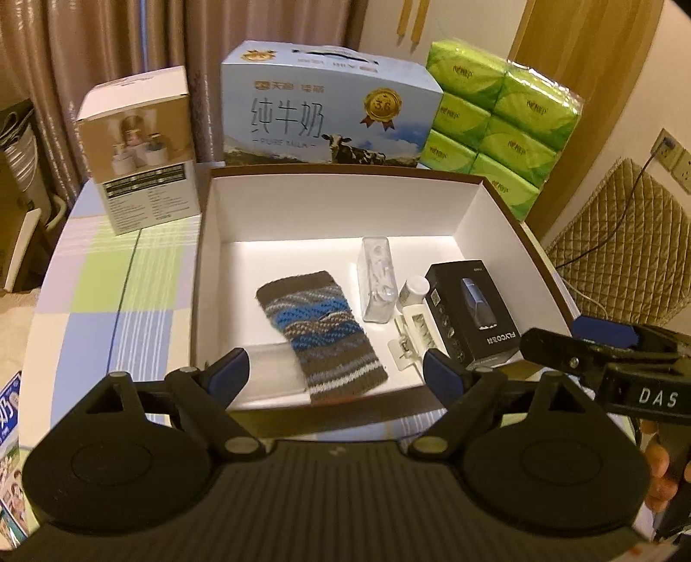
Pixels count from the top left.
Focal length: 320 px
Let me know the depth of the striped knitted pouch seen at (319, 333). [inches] About 12.3 inches
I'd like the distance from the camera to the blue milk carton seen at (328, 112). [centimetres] About 36.7 centimetres
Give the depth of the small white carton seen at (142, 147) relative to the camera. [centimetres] About 30.2 centimetres
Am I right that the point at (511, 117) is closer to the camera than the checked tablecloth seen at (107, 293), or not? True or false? False
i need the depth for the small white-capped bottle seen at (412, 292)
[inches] About 13.4 inches
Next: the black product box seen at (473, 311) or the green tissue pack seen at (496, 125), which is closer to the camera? The black product box
